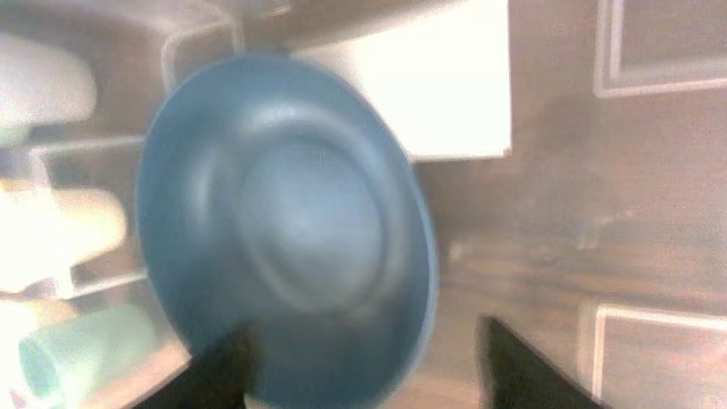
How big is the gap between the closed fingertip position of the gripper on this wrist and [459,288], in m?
0.12

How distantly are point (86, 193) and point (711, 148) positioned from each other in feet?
1.43

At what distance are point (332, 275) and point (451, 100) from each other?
0.377 ft

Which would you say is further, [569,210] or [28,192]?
[28,192]

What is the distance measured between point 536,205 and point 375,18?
4.80 inches

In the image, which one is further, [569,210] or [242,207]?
[242,207]

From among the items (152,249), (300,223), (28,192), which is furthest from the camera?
(28,192)

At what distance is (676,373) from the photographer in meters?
0.16

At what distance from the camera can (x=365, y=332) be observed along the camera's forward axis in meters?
0.19

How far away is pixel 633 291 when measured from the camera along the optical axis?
163mm

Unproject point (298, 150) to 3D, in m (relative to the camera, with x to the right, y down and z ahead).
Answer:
(-0.035, -0.029, 0.207)

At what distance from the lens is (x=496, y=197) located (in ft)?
0.59

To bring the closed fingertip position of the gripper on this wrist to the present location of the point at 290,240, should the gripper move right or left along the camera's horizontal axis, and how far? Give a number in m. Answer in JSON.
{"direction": "left", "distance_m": 0.042}

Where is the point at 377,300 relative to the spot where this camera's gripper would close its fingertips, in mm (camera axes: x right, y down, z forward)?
(9, 17, 100)

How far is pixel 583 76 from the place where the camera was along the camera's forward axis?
0.15 m

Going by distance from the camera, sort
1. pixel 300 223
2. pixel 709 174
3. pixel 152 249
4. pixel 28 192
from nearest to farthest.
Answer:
pixel 709 174
pixel 300 223
pixel 152 249
pixel 28 192

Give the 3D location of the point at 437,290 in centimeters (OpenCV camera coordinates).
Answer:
(4.3, 4.8, 20.4)

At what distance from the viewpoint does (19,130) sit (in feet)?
1.19

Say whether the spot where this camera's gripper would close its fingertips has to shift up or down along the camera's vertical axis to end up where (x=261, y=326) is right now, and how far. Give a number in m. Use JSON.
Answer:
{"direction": "down", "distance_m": 0.041}

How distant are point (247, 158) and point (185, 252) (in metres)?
0.08

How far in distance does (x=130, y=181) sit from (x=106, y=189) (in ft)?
0.12

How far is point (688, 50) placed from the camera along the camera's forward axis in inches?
5.45

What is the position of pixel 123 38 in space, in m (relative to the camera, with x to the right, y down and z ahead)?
(-0.178, -0.124, 0.274)

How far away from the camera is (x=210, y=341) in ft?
0.75

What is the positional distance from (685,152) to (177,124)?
0.804 feet

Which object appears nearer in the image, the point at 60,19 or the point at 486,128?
the point at 486,128

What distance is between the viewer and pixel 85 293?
0.38 m
